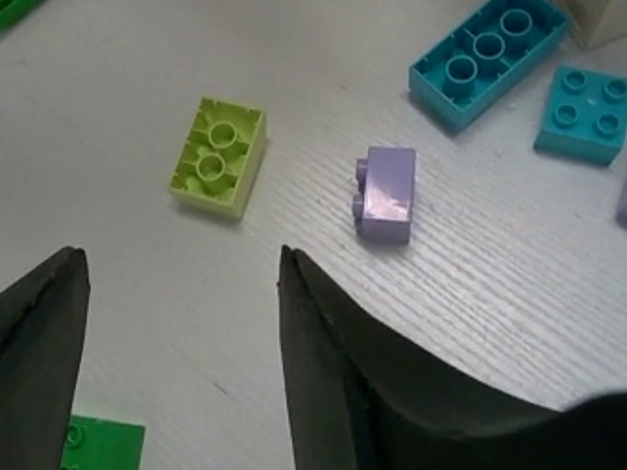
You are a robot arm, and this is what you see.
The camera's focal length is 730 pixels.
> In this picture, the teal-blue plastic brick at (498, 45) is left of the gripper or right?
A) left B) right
B
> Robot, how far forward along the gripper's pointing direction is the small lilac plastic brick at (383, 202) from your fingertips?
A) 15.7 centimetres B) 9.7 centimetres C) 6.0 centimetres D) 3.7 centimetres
B
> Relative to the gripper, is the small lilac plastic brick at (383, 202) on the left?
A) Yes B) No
B
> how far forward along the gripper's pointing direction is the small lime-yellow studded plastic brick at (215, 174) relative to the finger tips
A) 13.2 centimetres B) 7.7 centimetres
A
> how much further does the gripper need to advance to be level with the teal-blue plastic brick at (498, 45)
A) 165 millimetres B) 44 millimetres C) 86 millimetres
A
